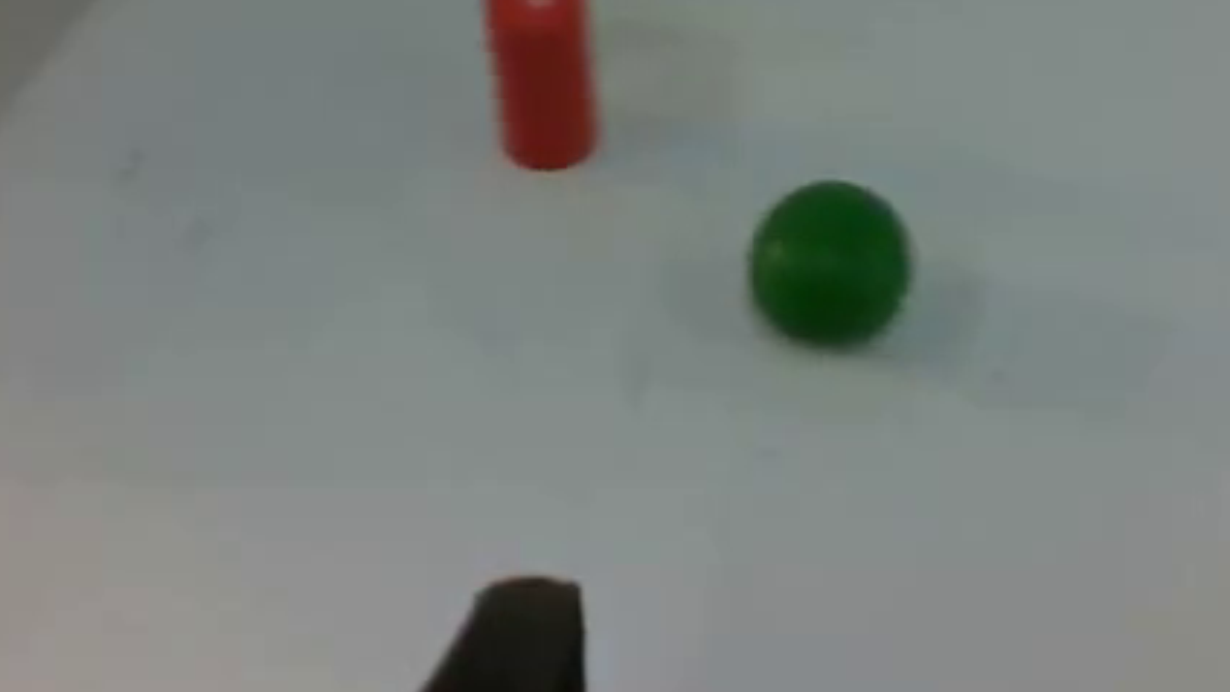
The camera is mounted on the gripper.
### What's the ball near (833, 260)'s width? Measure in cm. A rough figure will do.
4 cm.

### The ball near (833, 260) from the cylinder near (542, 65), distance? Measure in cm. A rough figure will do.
10 cm.

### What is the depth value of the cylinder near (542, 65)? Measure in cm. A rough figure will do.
49 cm.

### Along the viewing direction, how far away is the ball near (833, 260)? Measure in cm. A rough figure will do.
46 cm.

